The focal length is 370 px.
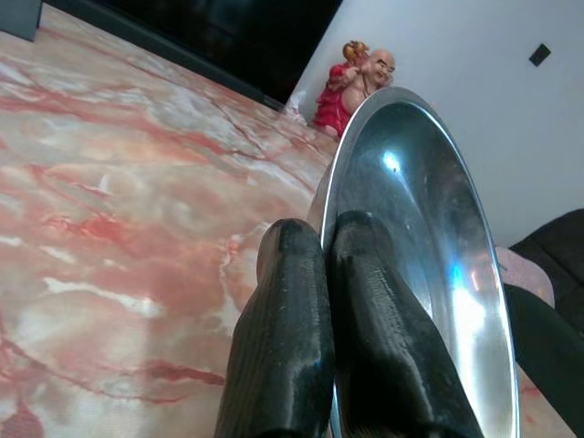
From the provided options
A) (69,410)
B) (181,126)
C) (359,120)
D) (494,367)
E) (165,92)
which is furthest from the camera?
(165,92)

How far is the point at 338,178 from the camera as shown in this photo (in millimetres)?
102

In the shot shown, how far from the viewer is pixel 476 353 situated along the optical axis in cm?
22.2

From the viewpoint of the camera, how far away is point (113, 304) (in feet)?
0.801

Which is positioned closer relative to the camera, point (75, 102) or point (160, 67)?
point (75, 102)

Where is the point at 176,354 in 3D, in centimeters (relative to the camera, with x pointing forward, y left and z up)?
(24.0, 7.7, -8.9)

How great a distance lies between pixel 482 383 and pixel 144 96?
1.798 feet

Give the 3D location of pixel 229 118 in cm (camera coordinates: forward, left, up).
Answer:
(67.2, 11.9, 18.1)

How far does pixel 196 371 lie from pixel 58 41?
569 millimetres

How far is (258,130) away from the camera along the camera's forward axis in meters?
0.709

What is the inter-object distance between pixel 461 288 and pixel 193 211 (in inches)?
10.18

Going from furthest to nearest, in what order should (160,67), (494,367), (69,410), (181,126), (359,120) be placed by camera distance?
(160,67)
(181,126)
(494,367)
(69,410)
(359,120)

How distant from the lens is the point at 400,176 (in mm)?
203

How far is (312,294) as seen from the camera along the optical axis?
0.214 ft

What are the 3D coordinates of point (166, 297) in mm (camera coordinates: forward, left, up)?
(272, 94, -59)

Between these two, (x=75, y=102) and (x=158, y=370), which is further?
(x=75, y=102)

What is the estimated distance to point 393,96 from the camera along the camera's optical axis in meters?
0.156

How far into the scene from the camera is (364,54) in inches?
59.64

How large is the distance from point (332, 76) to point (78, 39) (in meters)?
1.048

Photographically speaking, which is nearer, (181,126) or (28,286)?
(28,286)

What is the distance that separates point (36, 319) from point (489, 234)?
10.91 inches

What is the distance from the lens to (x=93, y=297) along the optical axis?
0.241m

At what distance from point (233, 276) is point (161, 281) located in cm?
6.7
